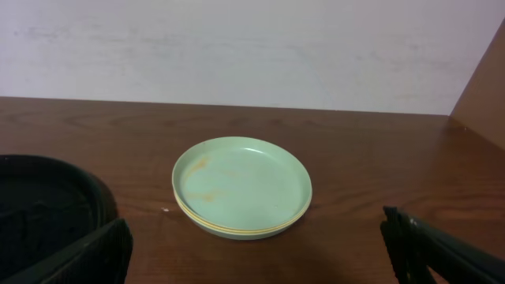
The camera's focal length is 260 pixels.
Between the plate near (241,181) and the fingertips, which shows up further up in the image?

the plate near (241,181)

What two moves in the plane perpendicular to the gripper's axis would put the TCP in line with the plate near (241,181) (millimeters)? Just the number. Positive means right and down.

[-14, 129]

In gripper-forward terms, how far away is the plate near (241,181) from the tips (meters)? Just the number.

0.232

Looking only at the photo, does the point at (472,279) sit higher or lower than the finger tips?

lower

